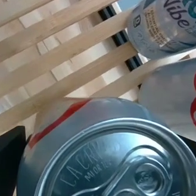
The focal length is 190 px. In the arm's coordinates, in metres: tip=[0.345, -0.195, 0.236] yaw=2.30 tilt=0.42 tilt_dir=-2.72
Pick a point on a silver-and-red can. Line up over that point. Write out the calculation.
Silver-and-red can: at (114, 167)
Going straight down, the gripper lands at: (92, 136)
Error right in the picture ~ -0.004 m
Error up in the picture ~ -0.004 m
Picture right, in the arm's axes = (cos(yaw), sin(yaw)) = (cos(2.30), sin(2.30)) = (-0.666, 0.746)
Picture up, in the arm's axes = (-sin(yaw), cos(yaw)) = (-0.746, -0.666)
Move = error right * picture right + error up * picture up = -0.004 * (-0.666, 0.746) + (-0.004) * (-0.746, -0.666) = (0.006, 0.000) m
New position = tip + move = (0.345, -0.195) + (0.006, 0.000) = (0.351, -0.195) m
Distance to move = sqrt(0.006**2 + 0.000**2) = 0.006 m
Lined up before moving (within 0.02 m)? 0.006 < 0.02, so yes
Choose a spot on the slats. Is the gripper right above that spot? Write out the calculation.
Slats: at (33, 75)
Going straight down, the gripper lands at: (92, 136)
Error right in the picture ~ -0.039 m
Error up in the picture ~ 0.045 m
Picture right, in the arm's axes = (cos(yaw), sin(yaw)) = (cos(2.30), sin(2.30)) = (-0.666, 0.746)
Picture up, in the arm's axes = (-sin(yaw), cos(yaw)) = (-0.746, -0.666)
Move = error right * picture right + error up * picture up = -0.039 * (-0.666, 0.746) + 0.045 * (-0.746, -0.666) = (-0.008, -0.059) m
New position = tip + move = (0.345, -0.195) + (-0.008, -0.059) = (0.337, -0.254) m
Distance to move = sqrt((-0.008)**2 + (-0.059)**2) = 0.060 m
Lined up (within 0.02 m)? 0.060 >= 0.02, so no
